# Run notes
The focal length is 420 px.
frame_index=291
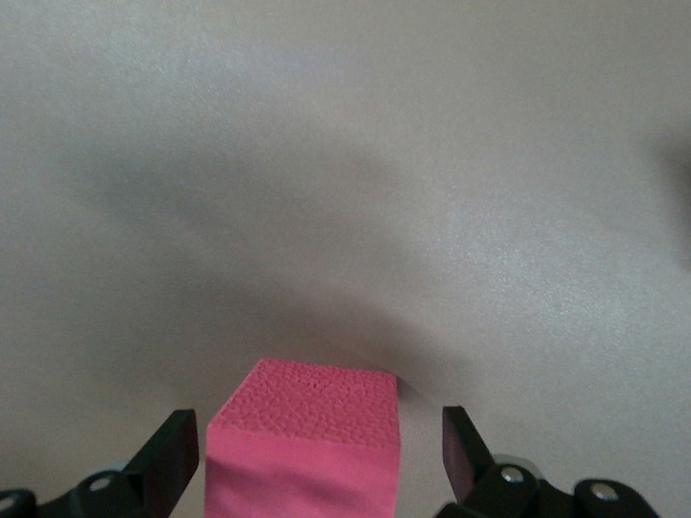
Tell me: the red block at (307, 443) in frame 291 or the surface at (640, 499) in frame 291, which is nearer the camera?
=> surface at (640, 499) in frame 291
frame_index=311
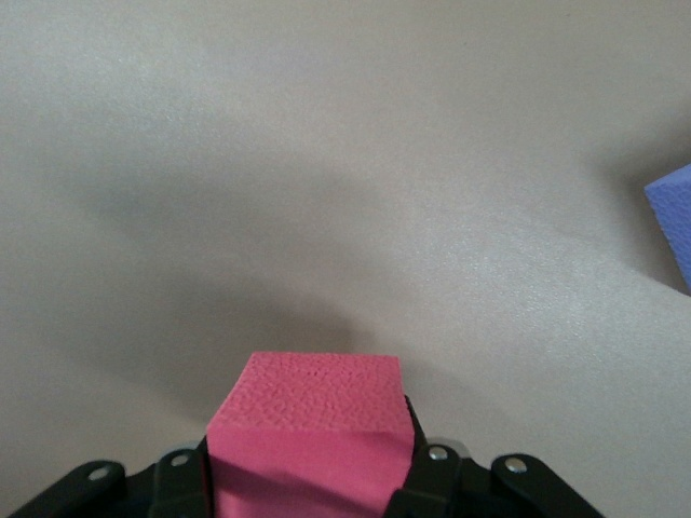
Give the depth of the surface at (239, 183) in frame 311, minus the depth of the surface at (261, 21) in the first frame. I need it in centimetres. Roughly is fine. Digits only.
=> 3
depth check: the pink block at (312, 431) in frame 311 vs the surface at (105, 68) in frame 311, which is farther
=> surface at (105, 68) in frame 311
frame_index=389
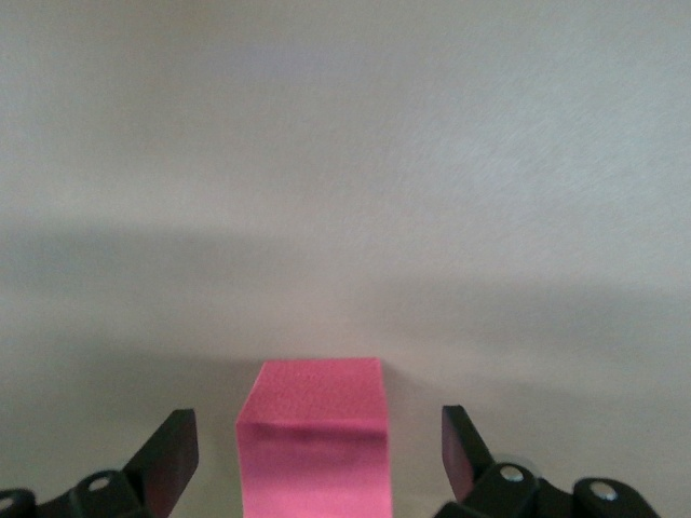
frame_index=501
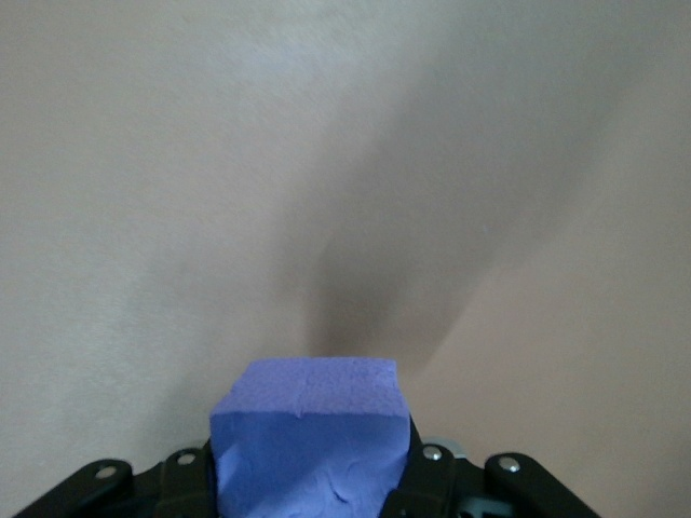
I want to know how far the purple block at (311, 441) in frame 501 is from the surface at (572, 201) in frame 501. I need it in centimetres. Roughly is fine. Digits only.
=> 19
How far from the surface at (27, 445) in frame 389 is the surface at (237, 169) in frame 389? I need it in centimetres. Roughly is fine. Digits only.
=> 19
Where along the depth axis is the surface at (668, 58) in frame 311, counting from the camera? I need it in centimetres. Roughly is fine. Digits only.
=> 19
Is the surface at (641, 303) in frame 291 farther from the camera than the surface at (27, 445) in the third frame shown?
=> No.
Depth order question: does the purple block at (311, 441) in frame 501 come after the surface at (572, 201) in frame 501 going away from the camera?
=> No.
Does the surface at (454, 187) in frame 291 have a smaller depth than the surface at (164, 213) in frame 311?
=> Yes.
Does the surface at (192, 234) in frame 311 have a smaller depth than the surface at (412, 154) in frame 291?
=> No.
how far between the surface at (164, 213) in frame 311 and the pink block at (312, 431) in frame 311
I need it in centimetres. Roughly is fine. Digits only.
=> 14
